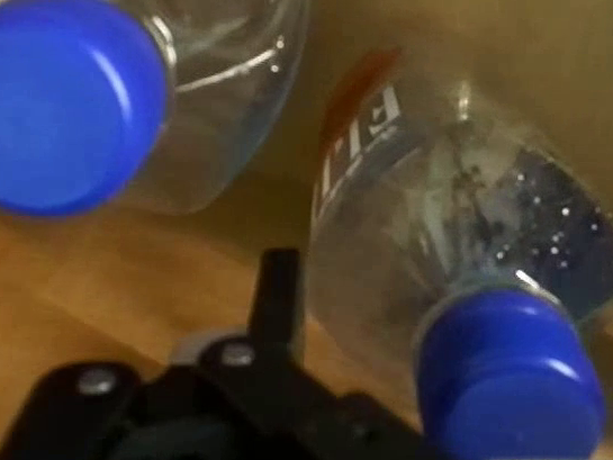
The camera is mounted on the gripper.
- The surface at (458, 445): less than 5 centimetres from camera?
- no
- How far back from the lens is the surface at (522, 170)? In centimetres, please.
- That's 15.9 centimetres.
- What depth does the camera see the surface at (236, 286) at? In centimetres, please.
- Depth: 22.9 centimetres.
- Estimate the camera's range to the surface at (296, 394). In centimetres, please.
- The depth is 10.8 centimetres.
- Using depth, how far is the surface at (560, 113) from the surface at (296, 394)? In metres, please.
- 0.213 metres
